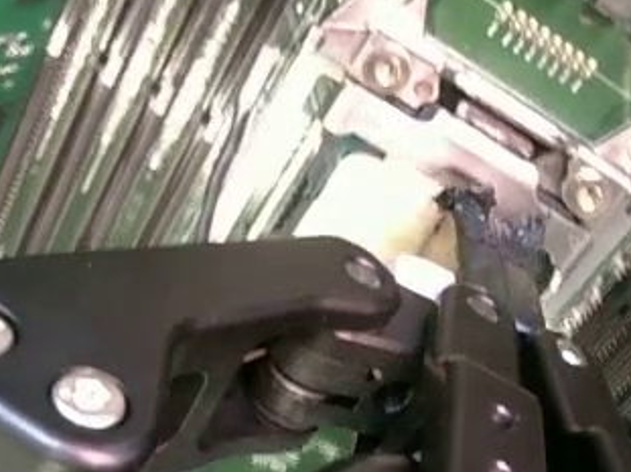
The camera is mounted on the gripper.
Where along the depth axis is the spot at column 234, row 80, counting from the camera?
15.6 cm.
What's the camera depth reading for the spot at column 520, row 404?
9.4 cm.
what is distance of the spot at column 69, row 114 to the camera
16.0 cm.
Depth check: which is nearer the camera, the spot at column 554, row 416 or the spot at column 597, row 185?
The spot at column 554, row 416.
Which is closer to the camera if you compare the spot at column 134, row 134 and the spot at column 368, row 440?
The spot at column 368, row 440.
